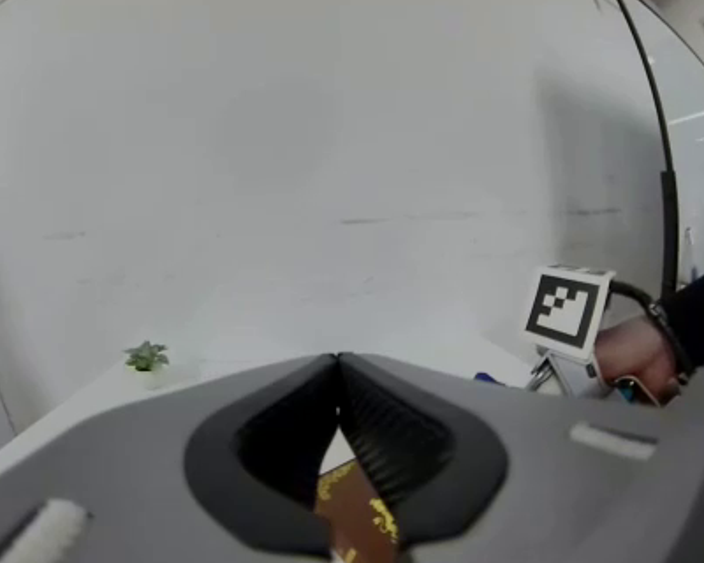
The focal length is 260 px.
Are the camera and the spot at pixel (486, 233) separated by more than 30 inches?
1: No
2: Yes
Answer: 1: No
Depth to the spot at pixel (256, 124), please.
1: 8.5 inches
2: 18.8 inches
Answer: 2: 18.8 inches
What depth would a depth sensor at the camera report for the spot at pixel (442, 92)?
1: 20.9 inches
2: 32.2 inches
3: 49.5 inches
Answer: 1: 20.9 inches
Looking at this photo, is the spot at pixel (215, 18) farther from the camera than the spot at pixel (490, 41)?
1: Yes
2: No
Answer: 2: No
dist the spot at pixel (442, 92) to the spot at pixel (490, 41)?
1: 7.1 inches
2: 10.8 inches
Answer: 2: 10.8 inches
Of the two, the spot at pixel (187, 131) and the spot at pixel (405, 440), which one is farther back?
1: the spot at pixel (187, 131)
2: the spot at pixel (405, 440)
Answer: 1: the spot at pixel (187, 131)
